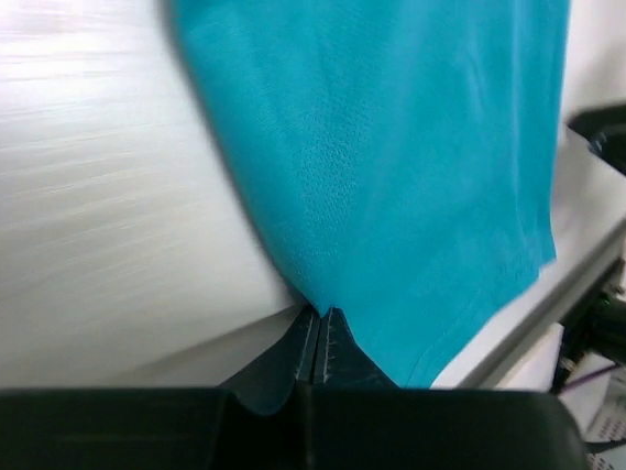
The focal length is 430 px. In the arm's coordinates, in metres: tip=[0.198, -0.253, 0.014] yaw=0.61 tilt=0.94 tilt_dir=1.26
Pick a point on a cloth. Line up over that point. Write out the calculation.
Cloth: pixel (384, 129)
Going straight down, the gripper lands at: (315, 313)
Gap right in the image ≈ 0.034 m
Gap up in the image ≈ 0.061 m
Image right, in the arm's axes = (cos(yaw), sin(yaw)) = (cos(0.61), sin(0.61)) = (0.820, 0.573)
Image up, in the arm's axes = (-sin(yaw), cos(yaw)) = (-0.573, 0.820)
Move = gap right * image right + gap up * image up = 0.034 * (0.820, 0.573) + 0.061 * (-0.573, 0.820) = (-0.007, 0.070) m
Target = tip + move = (0.198, -0.253) + (-0.007, 0.070) = (0.191, -0.183) m
Distance to move = sqrt((-0.007)^2 + 0.070^2) = 0.070 m
Lined up before moving (within 0.02 m)? 0.070 >= 0.02, so no
